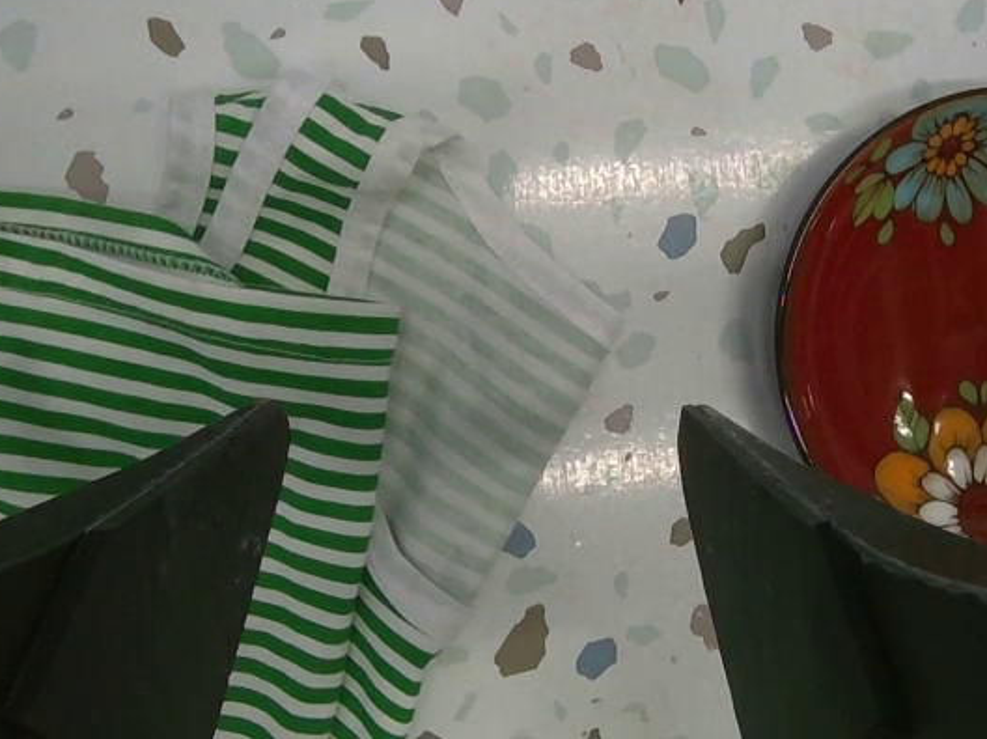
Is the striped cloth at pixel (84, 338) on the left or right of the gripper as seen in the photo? left
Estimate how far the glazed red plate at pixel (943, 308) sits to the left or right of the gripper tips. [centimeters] right: 15.1
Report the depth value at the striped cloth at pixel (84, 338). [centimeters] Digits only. 21.4
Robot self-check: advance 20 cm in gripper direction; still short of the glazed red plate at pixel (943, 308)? nope
